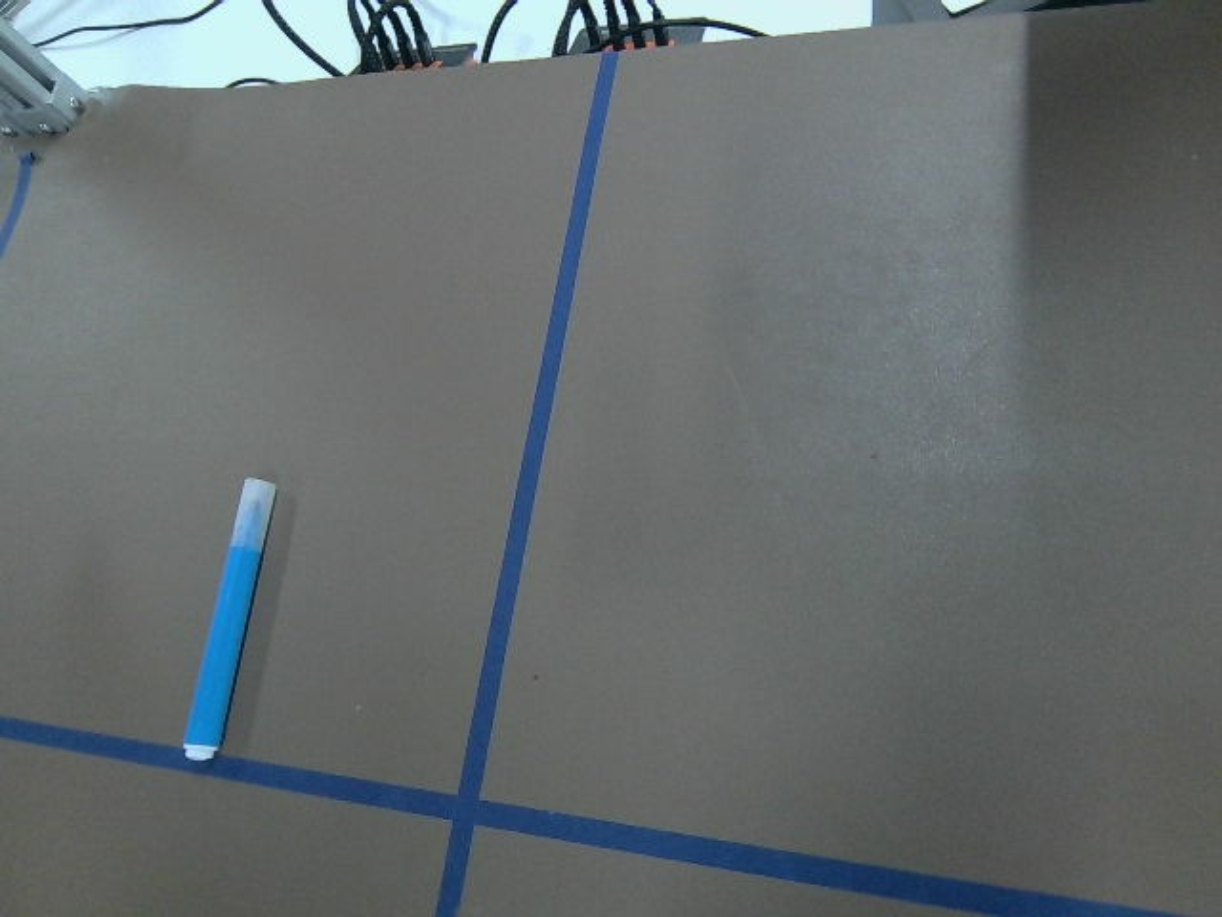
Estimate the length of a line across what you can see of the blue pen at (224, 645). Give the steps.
True size ≈ 13.2 cm
Edges: (198, 759), (263, 482)
Apparent size = sqrt((263 - 198)^2 + (759 - 482)^2) = 285 px
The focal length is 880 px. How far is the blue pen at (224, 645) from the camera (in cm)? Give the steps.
Distance = focal length * true size / apparent size = 880 * 13.2 / 285 = 40.8 cm
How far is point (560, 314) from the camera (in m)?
0.445
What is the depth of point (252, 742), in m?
0.407
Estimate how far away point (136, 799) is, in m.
0.412
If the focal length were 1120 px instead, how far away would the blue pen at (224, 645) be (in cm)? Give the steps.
Distance = focal length * true size / apparent size = 1120 * 13.2 / 285 = 51.9 cm
